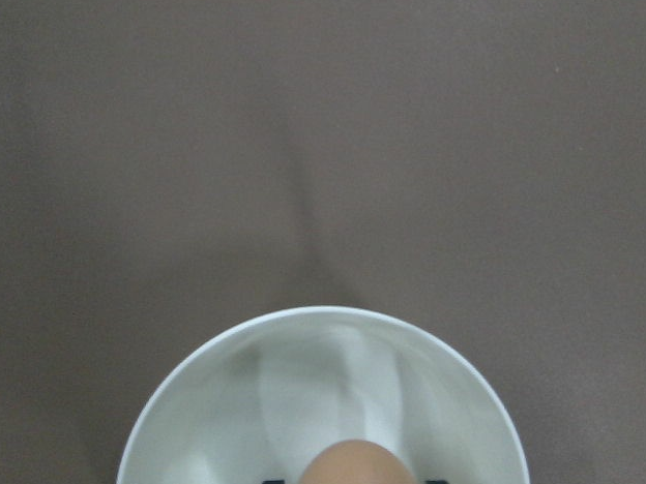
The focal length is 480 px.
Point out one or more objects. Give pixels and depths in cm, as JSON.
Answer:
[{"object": "bowl", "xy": [198, 430], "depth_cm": 17.2}]

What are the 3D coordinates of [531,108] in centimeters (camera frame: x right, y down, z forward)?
(8.1, -5.2, 18.8)

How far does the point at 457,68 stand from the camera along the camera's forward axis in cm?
18.6

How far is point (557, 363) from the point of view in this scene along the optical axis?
189 millimetres

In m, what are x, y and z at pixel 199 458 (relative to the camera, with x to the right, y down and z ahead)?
(-0.045, 0.078, 0.172)

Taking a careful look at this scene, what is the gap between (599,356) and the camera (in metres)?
0.19

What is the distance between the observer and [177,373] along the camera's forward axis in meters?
0.16

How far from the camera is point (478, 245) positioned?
0.19 m

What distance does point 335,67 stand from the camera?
18.4 centimetres

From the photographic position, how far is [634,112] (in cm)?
19.0

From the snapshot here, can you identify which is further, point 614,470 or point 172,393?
point 614,470

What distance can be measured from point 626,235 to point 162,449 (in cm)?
19.1

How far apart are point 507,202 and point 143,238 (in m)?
0.14

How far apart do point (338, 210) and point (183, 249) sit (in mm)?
60

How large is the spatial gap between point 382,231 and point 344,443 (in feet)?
0.26

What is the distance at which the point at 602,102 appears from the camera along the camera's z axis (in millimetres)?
189
